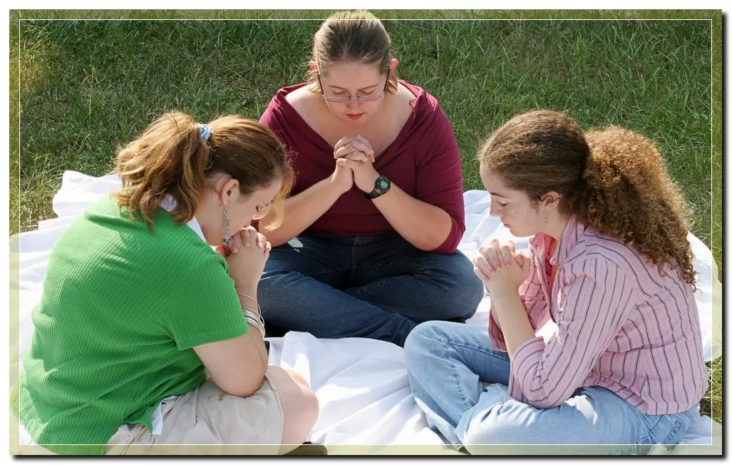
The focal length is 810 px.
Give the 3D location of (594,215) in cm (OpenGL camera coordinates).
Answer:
(60, 5, -213)

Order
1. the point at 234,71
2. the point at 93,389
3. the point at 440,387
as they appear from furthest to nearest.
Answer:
the point at 234,71
the point at 440,387
the point at 93,389

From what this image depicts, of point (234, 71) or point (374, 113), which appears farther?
point (234, 71)

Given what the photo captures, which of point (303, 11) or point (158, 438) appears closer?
point (158, 438)

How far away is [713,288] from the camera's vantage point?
10.5ft

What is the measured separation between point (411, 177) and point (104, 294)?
1.60 metres

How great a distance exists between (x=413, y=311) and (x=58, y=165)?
2.28 m

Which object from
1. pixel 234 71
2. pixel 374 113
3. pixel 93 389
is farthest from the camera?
pixel 234 71

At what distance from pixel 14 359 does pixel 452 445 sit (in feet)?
4.62

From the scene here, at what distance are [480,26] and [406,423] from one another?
2.35 metres

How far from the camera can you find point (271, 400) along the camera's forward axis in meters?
2.19

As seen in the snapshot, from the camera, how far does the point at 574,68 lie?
4617 millimetres

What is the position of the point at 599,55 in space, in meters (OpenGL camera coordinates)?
(1.31, 0.99, -4.53)

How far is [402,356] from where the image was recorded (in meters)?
2.99

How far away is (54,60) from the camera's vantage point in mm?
4051

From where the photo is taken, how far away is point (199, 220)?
214cm

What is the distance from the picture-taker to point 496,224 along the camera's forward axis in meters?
4.08

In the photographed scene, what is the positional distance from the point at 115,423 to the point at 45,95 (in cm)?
273

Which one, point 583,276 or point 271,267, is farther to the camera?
point 271,267

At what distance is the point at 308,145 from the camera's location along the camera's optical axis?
10.5 ft

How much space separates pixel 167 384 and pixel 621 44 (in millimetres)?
3181

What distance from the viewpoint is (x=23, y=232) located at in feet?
12.9

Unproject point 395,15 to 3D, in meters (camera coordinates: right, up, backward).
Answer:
(0.10, 0.74, -2.76)
